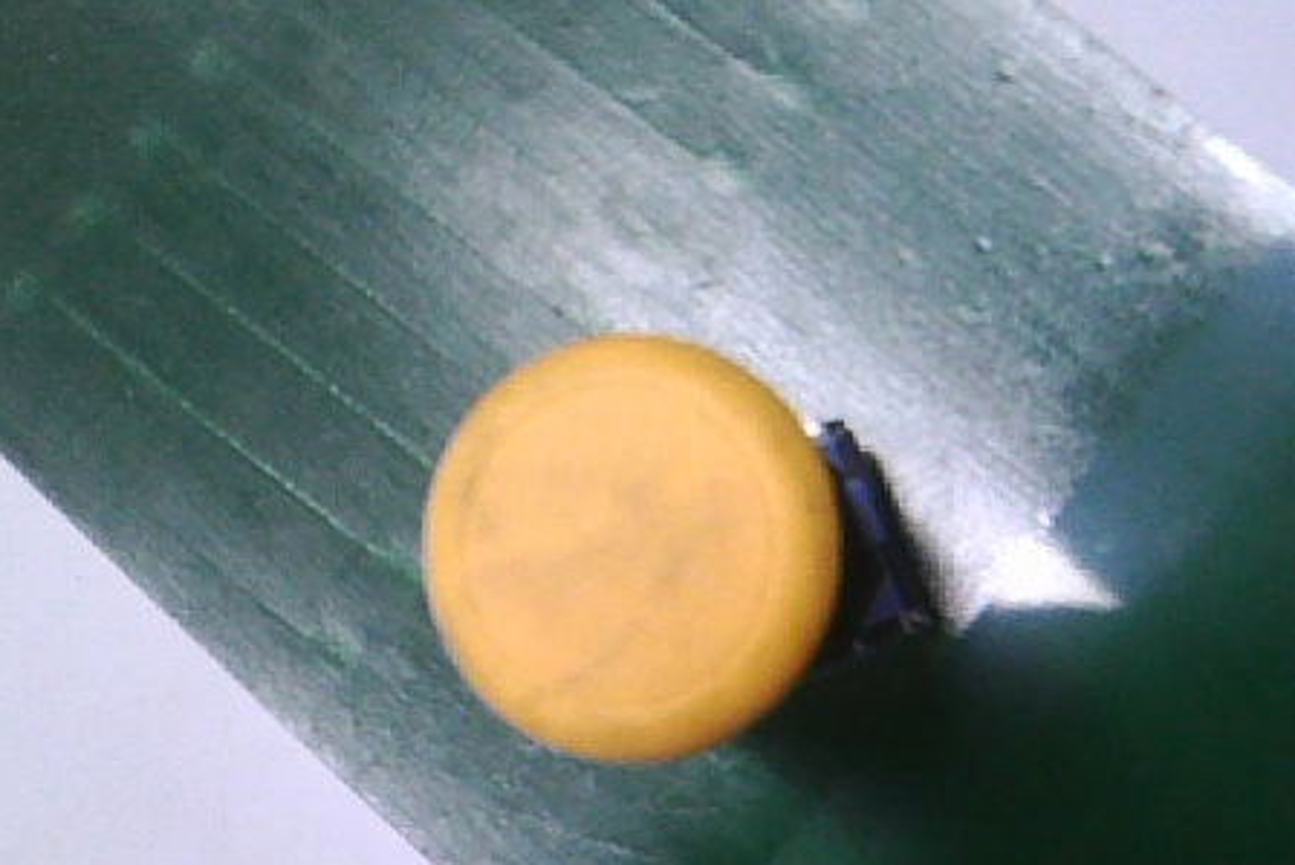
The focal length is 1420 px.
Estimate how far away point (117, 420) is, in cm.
21.5
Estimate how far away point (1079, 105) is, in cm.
19.6
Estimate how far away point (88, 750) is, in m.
0.291
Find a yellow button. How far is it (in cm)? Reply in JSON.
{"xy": [634, 530], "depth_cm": 13.9}
